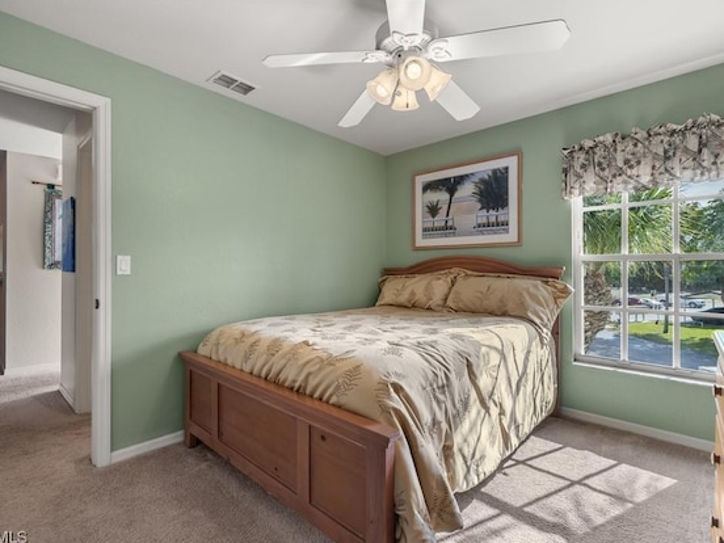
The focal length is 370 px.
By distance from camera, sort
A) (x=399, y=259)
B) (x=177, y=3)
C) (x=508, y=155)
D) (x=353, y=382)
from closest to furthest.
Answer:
1. (x=353, y=382)
2. (x=177, y=3)
3. (x=508, y=155)
4. (x=399, y=259)

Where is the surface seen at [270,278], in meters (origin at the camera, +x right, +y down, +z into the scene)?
(-0.76, 0.06, 3.04)

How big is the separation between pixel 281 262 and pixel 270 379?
1.46 m

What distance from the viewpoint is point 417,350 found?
170cm

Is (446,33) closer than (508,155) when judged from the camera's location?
Yes

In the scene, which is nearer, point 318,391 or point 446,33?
point 318,391

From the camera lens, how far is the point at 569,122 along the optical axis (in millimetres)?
2912

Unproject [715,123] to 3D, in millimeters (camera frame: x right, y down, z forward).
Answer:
(2151, -899, 2283)

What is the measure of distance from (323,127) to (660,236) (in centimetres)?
278

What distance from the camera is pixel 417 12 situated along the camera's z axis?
61.2 inches

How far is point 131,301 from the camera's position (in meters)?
2.26

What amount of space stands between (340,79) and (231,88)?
0.80 meters

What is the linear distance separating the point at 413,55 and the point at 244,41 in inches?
40.5

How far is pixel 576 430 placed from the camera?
263 centimetres

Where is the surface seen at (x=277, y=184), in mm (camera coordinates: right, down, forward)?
(-712, -731, 3085)

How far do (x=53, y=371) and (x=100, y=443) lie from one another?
9.30ft

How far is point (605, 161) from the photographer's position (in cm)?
269

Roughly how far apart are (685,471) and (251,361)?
2.48 m

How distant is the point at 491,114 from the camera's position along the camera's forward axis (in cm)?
310

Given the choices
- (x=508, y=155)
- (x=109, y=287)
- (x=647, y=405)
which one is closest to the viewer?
(x=109, y=287)

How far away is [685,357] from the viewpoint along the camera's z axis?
2523 millimetres

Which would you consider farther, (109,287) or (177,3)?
(109,287)

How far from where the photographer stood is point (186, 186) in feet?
8.25
